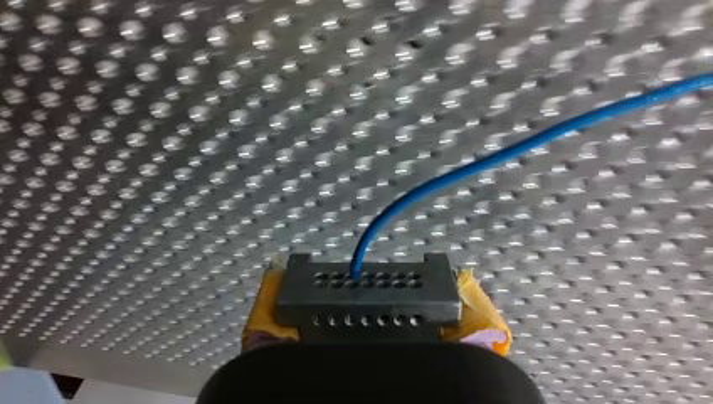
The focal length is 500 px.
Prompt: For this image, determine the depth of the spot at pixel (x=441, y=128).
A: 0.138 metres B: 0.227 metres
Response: B

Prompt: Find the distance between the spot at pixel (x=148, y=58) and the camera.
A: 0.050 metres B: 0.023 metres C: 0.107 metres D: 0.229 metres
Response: D

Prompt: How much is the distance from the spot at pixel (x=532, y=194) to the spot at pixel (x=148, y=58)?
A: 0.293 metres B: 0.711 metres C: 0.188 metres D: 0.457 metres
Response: C

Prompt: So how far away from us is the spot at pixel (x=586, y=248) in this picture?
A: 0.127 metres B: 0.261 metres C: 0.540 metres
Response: B

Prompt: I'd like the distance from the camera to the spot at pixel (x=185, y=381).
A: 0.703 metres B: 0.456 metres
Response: B

